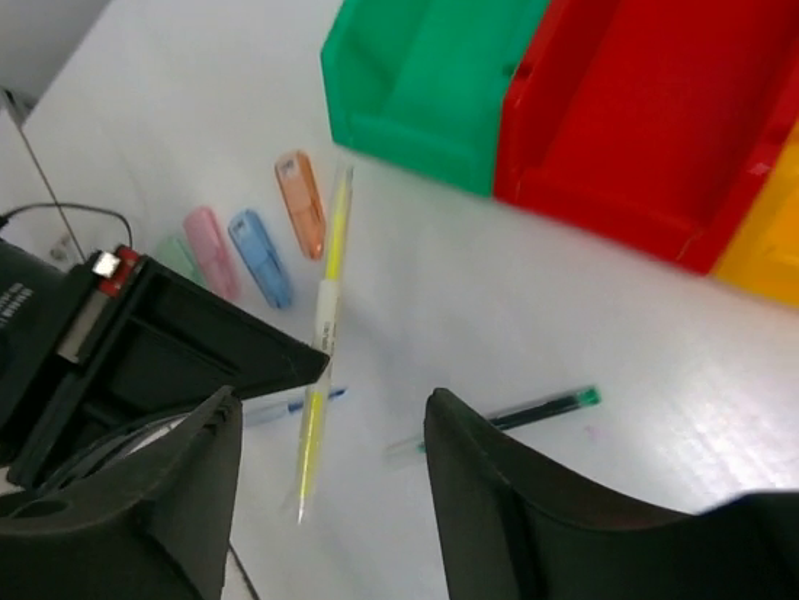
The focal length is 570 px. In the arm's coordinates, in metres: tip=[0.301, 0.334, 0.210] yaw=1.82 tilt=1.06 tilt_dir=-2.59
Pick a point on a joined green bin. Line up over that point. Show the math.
Joined green bin: pixel (429, 38)
Where the gripper would land: (511, 395)
Offset right in the image ≈ -0.041 m
Offset up in the image ≈ 0.244 m
Image right, in the arm's axes = (cos(yaw), sin(yaw)) = (cos(1.82), sin(1.82)) = (-0.247, 0.969)
Image up, in the arm's axes = (-sin(yaw), cos(yaw)) = (-0.969, -0.247)
Move = offset right * image right + offset up * image up = -0.041 * (-0.247, 0.969) + 0.244 * (-0.969, -0.247) = (-0.226, -0.100) m
Goal = tip + move = (0.301, 0.334) + (-0.226, -0.100) = (0.075, 0.234) m
Length of the move = sqrt((-0.226)^2 + (-0.100)^2) = 0.247 m
Lined up already (within 0.02 m)? 0.247 >= 0.02, so no
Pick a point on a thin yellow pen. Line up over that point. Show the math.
Thin yellow pen: pixel (329, 292)
Where the gripper would land: (511, 395)
Offset right in the image ≈ -0.043 m
Offset up in the image ≈ 0.044 m
Image right, in the arm's axes = (cos(yaw), sin(yaw)) = (cos(1.82), sin(1.82)) = (-0.247, 0.969)
Image up, in the arm's axes = (-sin(yaw), cos(yaw)) = (-0.969, -0.247)
Move = offset right * image right + offset up * image up = -0.043 * (-0.247, 0.969) + 0.044 * (-0.969, -0.247) = (-0.032, -0.053) m
Goal = tip + move = (0.301, 0.334) + (-0.032, -0.053) = (0.269, 0.281) m
Length of the move = sqrt((-0.032)^2 + (-0.053)^2) = 0.062 m
Lined up already (within 0.02 m)? 0.062 >= 0.02, so no
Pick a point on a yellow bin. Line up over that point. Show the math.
Yellow bin: pixel (759, 263)
Where the gripper would land: (511, 395)
Offset right in the image ≈ 0.123 m
Offset up in the image ≈ 0.058 m
Image right, in the arm's axes = (cos(yaw), sin(yaw)) = (cos(1.82), sin(1.82)) = (-0.247, 0.969)
Image up, in the arm's axes = (-sin(yaw), cos(yaw)) = (-0.969, -0.247)
Move = offset right * image right + offset up * image up = 0.123 * (-0.247, 0.969) + 0.058 * (-0.969, -0.247) = (-0.087, 0.105) m
Goal = tip + move = (0.301, 0.334) + (-0.087, 0.105) = (0.214, 0.439) m
Length of the move = sqrt((-0.087)^2 + 0.105^2) = 0.136 m
Lined up already (within 0.02 m)? 0.136 >= 0.02, so no
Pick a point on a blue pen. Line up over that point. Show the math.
Blue pen: pixel (249, 234)
Where the gripper would land: (511, 395)
Offset right in the image ≈ -0.186 m
Offset up in the image ≈ 0.122 m
Image right, in the arm's axes = (cos(yaw), sin(yaw)) = (cos(1.82), sin(1.82)) = (-0.247, 0.969)
Image up, in the arm's axes = (-sin(yaw), cos(yaw)) = (-0.969, -0.247)
Move = offset right * image right + offset up * image up = -0.186 * (-0.247, 0.969) + 0.122 * (-0.969, -0.247) = (-0.072, -0.210) m
Goal = tip + move = (0.301, 0.334) + (-0.072, -0.210) = (0.229, 0.124) m
Length of the move = sqrt((-0.072)^2 + (-0.210)^2) = 0.222 m
Lined up already (within 0.02 m)? 0.222 >= 0.02, so no
